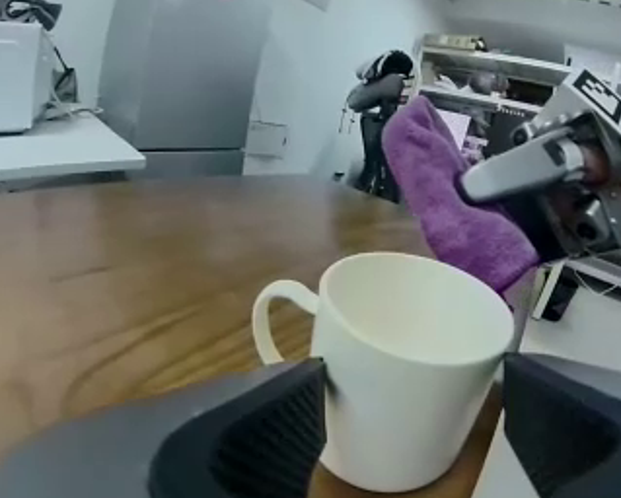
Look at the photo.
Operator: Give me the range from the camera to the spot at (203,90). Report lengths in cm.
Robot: It's 114.1 cm away.
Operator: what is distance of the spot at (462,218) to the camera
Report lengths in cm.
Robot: Estimated at 15.5 cm.
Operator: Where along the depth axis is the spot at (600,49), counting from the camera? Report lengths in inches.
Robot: The camera is 68.8 in from the spot at (600,49).
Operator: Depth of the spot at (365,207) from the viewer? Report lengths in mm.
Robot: Its depth is about 591 mm.
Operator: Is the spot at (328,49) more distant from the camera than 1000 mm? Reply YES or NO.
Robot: YES
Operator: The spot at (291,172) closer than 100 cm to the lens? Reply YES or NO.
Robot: NO
